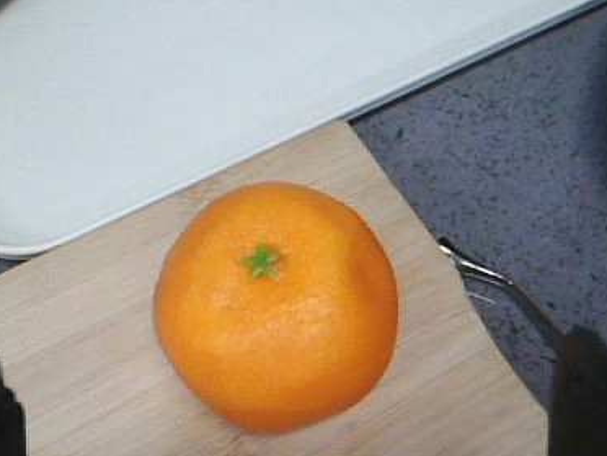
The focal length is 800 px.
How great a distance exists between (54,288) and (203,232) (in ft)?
0.253

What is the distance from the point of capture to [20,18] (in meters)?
0.363

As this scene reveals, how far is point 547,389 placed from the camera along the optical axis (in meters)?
0.272

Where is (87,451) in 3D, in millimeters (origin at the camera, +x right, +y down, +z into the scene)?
(-68, 70, 251)

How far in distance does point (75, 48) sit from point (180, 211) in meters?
0.108

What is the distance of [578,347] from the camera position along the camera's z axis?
0.354 feet

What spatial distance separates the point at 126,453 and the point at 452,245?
0.437 ft

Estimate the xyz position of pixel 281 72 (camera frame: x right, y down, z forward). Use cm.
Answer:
(-0.9, -6.6, 34.4)

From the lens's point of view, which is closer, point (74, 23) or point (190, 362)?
point (190, 362)

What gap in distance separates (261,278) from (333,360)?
30 mm

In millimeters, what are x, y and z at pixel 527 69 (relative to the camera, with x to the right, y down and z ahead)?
(97, -68, 347)

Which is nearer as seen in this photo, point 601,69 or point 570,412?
point 570,412

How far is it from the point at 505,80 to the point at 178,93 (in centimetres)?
13.9

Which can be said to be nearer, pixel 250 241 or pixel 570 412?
pixel 570 412

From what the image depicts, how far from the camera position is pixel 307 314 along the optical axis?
21.7cm

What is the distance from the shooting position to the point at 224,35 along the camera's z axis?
1.166ft

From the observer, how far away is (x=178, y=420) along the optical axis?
0.255 metres

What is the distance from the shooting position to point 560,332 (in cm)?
27.7

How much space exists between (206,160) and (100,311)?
0.078m

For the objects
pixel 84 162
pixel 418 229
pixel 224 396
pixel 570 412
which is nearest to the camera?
pixel 570 412

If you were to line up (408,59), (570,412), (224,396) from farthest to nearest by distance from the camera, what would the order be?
(408,59)
(224,396)
(570,412)

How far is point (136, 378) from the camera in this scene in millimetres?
262

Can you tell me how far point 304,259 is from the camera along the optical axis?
8.75 inches
